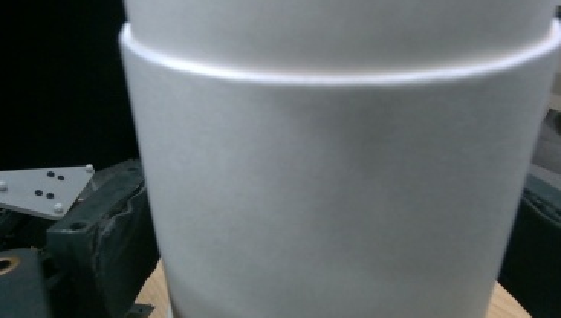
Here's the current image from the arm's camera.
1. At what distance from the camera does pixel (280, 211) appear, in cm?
4.8
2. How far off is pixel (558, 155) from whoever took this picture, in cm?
149.8
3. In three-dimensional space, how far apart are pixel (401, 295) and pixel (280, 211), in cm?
2.6
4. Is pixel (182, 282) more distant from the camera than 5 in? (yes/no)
no
